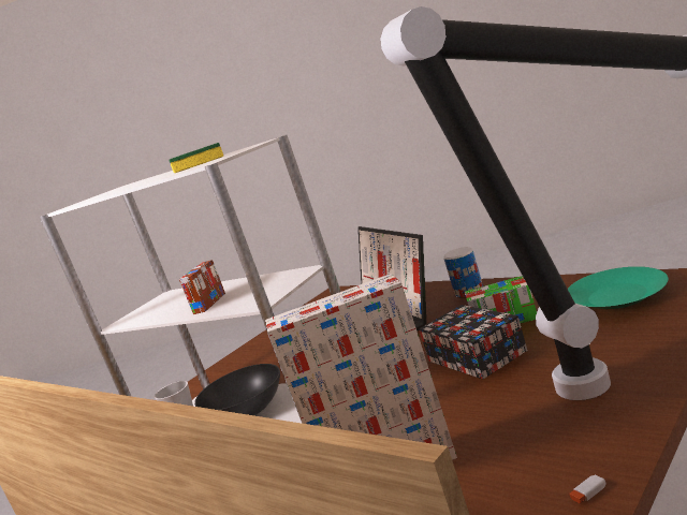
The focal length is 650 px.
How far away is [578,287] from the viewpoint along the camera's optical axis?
4.557 feet

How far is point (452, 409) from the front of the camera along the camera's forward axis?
1115 millimetres

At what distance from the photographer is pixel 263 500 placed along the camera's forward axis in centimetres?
65.1

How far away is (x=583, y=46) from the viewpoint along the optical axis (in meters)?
0.92

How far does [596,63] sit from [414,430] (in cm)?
59.9

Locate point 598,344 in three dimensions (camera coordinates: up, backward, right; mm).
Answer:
(-157, -1164, 458)

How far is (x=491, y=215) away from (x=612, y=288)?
0.56 metres

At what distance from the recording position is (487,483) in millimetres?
898

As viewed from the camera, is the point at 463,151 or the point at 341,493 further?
the point at 463,151

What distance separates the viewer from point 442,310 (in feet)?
5.12

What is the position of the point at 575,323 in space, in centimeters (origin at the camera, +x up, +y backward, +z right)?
(-10.0, -98.2, 35.2)

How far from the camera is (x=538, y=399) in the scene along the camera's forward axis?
105.7cm

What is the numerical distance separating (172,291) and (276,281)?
13.55 inches

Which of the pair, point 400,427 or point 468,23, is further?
point 400,427

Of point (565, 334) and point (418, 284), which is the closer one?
point (565, 334)

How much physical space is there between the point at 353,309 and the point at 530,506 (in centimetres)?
34.1

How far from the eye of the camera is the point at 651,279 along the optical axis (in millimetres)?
1323
